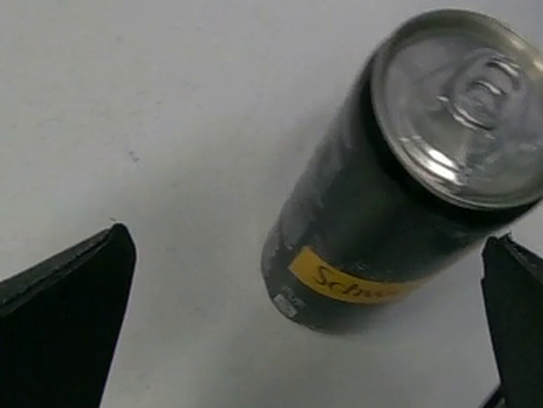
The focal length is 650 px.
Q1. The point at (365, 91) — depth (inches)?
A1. 5.8

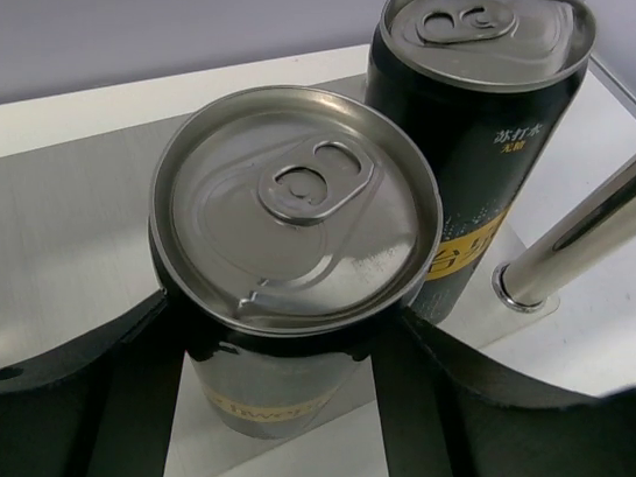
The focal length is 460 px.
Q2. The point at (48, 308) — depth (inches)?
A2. 8.2

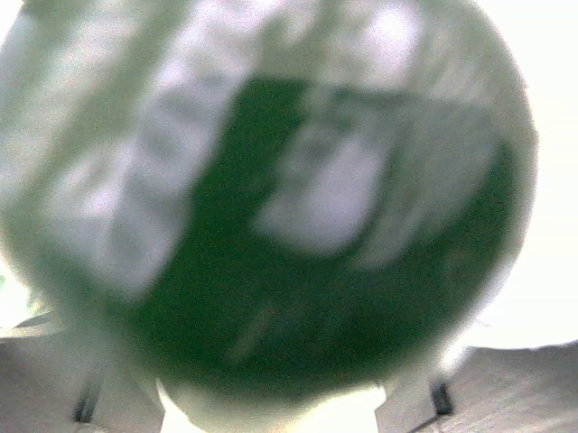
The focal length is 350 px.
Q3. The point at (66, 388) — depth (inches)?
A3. 2.4

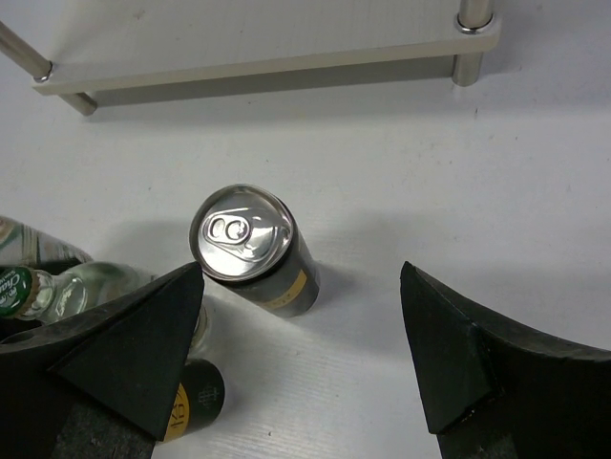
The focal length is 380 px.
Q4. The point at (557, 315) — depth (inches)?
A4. 10.8

